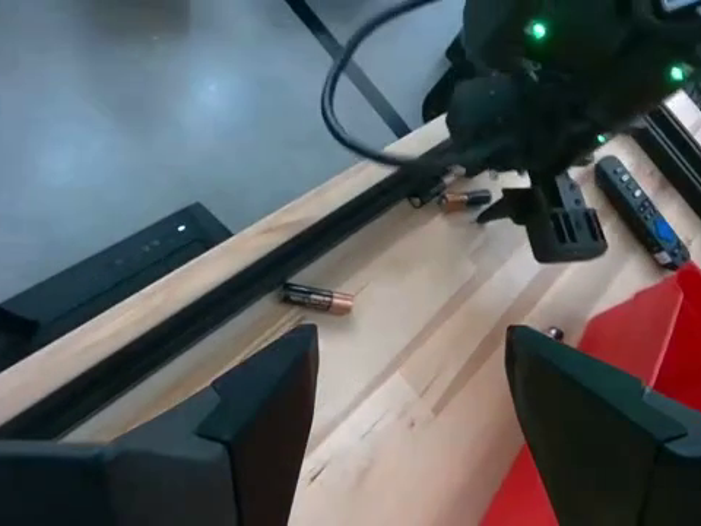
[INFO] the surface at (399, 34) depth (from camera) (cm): 175.4
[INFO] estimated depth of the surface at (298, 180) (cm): 136.9
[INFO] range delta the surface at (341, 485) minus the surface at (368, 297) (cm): -5.5
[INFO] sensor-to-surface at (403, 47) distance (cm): 173.4
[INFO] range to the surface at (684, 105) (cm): 61.2
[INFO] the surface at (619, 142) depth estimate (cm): 53.3
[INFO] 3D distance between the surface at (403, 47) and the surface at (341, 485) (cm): 173.0
